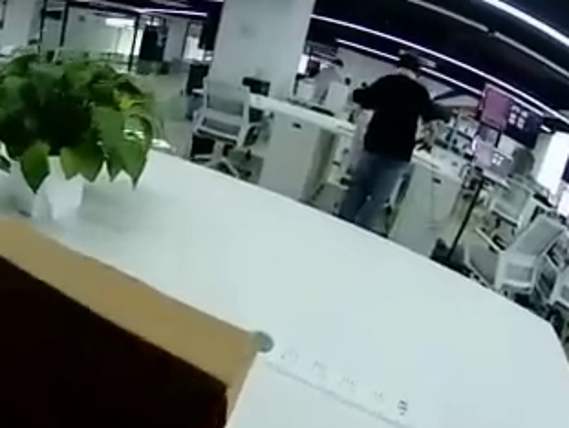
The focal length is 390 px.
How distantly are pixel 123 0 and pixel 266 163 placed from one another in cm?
445.2

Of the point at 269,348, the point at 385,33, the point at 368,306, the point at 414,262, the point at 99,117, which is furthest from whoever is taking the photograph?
the point at 385,33

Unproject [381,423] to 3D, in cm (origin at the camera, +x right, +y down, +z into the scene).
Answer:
(12.8, 24.4, 40.7)

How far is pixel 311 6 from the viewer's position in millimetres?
5514

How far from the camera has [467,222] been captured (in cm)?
340.3

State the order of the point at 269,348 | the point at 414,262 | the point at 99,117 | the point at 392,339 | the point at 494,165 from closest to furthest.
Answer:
the point at 269,348 → the point at 99,117 → the point at 392,339 → the point at 414,262 → the point at 494,165

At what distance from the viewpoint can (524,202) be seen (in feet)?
14.101

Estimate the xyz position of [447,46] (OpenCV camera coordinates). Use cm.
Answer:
(270.0, -272.8, 542.3)

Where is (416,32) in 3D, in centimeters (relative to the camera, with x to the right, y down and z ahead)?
(221.2, -294.7, 548.6)

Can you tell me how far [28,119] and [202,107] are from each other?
3028mm

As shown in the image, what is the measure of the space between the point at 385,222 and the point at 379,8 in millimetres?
3987

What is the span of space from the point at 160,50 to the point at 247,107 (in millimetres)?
3388

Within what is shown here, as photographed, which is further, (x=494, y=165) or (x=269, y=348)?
(x=494, y=165)

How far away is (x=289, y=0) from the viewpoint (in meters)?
5.034

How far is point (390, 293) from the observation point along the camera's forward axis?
2.368 feet

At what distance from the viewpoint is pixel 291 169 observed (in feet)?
10.708

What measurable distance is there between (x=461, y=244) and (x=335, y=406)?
331.1 cm

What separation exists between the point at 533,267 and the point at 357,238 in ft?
6.489

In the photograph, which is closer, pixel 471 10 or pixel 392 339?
pixel 392 339

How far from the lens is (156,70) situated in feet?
18.870

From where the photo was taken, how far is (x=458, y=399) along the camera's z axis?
1.599ft

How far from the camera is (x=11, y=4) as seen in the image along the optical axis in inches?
180.88

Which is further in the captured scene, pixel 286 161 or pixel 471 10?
pixel 471 10
